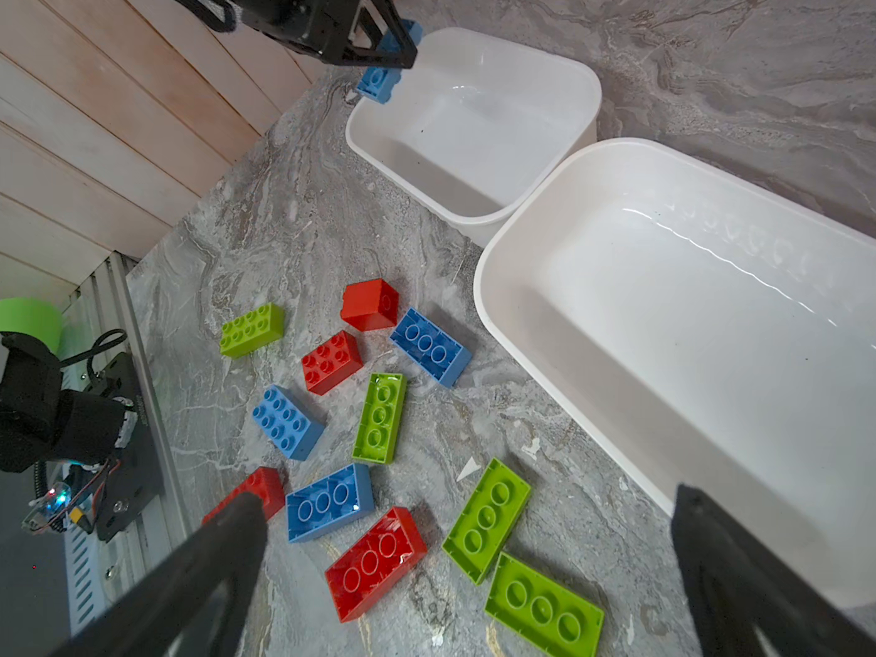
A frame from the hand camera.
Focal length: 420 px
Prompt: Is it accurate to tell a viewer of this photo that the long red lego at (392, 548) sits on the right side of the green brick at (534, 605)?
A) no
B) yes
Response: A

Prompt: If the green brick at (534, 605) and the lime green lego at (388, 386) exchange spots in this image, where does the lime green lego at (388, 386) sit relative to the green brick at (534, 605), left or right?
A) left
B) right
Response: B

